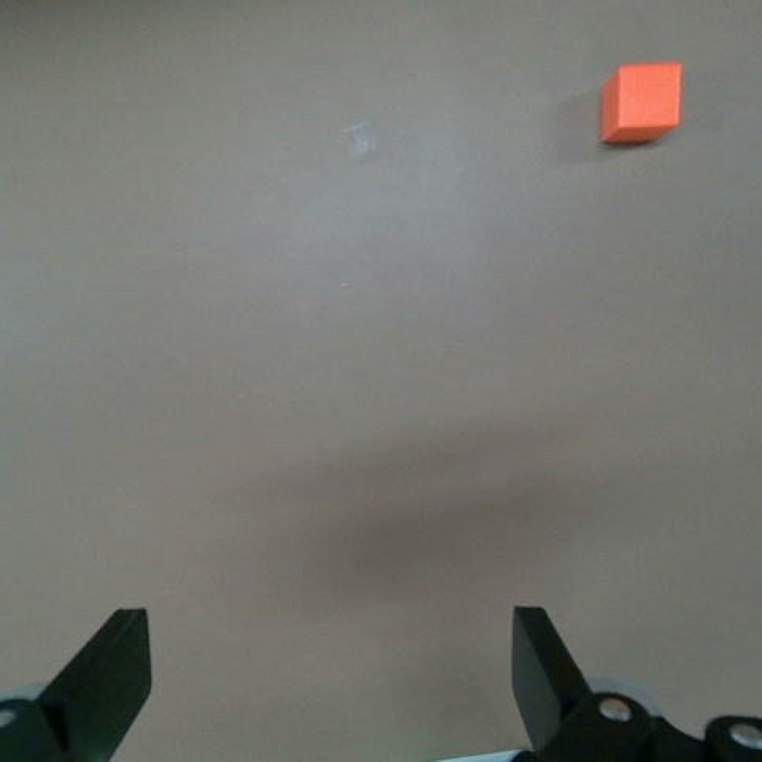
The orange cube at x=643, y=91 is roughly 62 millimeters across.
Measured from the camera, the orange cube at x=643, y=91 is 501 millimeters away.
